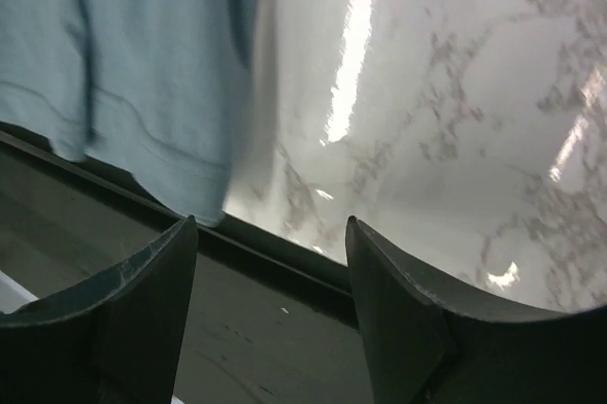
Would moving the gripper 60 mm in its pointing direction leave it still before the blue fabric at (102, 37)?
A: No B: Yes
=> B
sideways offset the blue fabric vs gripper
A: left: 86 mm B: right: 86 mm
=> A
